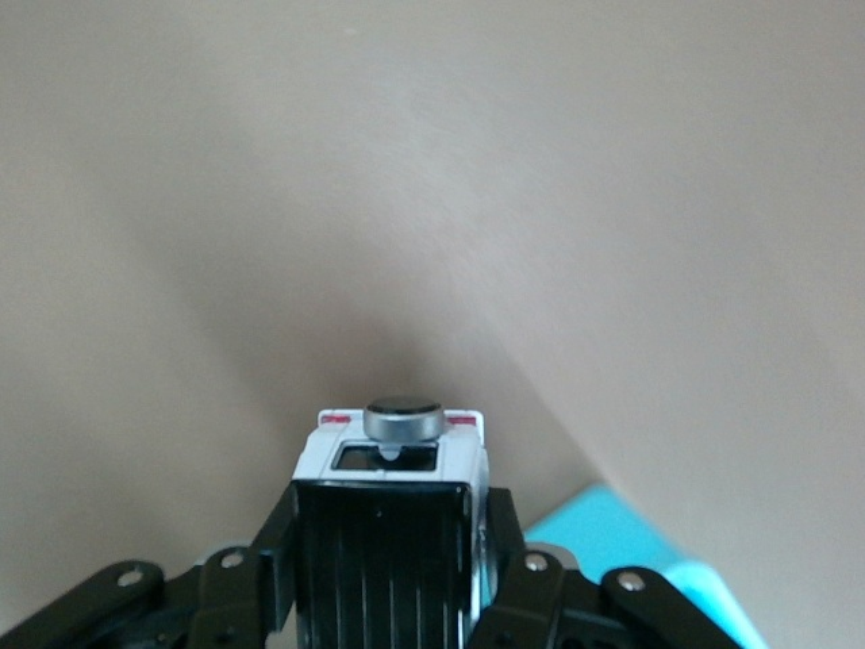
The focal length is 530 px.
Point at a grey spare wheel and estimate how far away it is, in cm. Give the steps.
Location: (404, 419)
Endpoints: (364, 420), (445, 420)
Size in the image = 445 - 364 = 81 px
True size: about 2.3 cm
Depth = focal length * true size / size in the image = 530 * 2.3 / 81 = 15.0 cm
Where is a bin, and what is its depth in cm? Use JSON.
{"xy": [635, 541], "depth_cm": 24.6}
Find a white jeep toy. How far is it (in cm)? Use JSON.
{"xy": [389, 521], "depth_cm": 12.3}
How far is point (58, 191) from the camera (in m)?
0.270
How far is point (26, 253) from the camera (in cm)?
27.4
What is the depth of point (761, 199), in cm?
28.5
